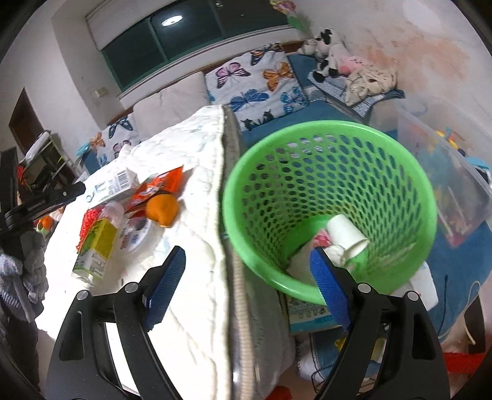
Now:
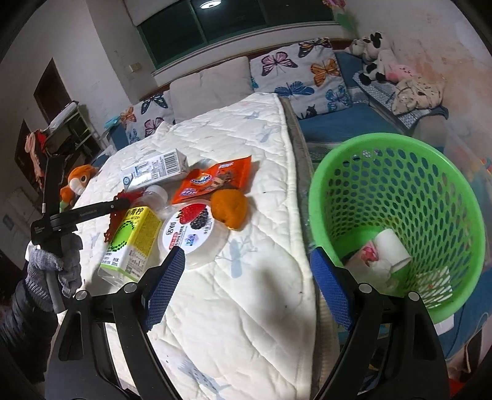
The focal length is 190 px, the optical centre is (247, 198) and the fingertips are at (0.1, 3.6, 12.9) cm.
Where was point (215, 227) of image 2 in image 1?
[152, 227]
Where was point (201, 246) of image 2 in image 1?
[141, 243]
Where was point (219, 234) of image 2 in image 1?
[155, 232]
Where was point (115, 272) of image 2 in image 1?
[83, 272]
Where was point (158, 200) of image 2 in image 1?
[115, 212]
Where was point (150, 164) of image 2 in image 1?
[106, 182]
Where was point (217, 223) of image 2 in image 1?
[153, 223]
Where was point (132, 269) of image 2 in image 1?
[95, 268]
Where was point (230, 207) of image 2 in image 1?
[160, 209]
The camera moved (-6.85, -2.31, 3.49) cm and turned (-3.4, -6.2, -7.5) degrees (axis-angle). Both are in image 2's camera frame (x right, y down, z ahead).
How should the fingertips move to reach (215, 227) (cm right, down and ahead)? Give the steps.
Same point in image 1: (152, 227)
Lens distortion: too large to triangulate
Depth by eye: about 20.3 cm
Right of the camera = (x - centre x) * depth / focal length = (215 - 247) * 20.3 / 190 = -3.4 cm
Down from the camera = (y - centre y) * depth / focal length = (227 - 198) * 20.3 / 190 = 3.1 cm
From the fingertips = (right, down, depth) - fingertips = (-3.4, 3.1, 20.3) - (0.1, 3.6, 12.9) = (-3.5, -0.5, 7.4) cm
Between the fingers? no
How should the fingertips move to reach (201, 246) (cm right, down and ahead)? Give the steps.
Same point in image 1: (141, 243)
Lens distortion: too large to triangulate
Depth by eye: about 19.0 cm
Right of the camera: about -4.8 cm
Down from the camera: about 5.0 cm
From the fingertips = (right, down, depth) - fingertips = (-4.8, 5.0, 19.0) - (0.1, 3.6, 12.9) = (-4.9, 1.4, 6.1) cm
Between the fingers? no
